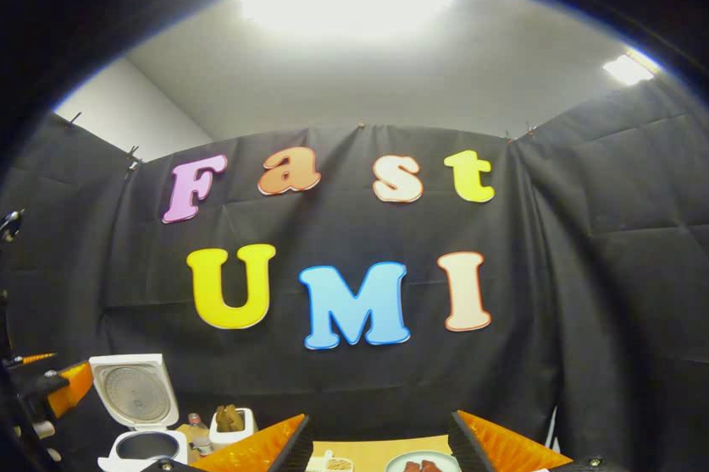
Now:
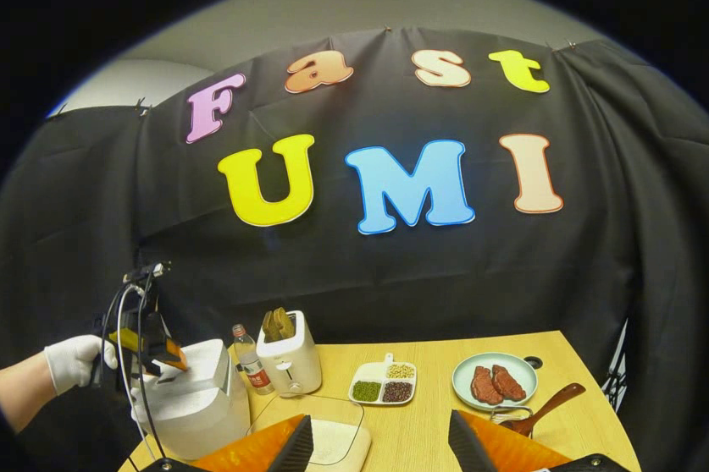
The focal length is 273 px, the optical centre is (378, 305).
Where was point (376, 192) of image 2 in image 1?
[323, 311]
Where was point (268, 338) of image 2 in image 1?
[219, 428]
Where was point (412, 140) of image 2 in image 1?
[360, 261]
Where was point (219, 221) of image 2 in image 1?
[182, 312]
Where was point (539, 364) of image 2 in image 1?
hidden
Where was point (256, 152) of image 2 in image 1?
[222, 253]
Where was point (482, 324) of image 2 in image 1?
[414, 427]
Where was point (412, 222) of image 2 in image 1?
[353, 340]
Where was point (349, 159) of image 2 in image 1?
[303, 276]
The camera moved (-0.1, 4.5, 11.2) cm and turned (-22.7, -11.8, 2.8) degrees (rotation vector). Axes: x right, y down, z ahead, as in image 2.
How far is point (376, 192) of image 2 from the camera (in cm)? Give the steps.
In image 1: (323, 311)
Lens distortion: too large to triangulate
Depth ≈ 71.3 cm
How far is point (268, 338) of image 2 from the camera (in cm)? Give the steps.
In image 1: (219, 428)
Lens distortion: too large to triangulate
Depth ≈ 61.7 cm
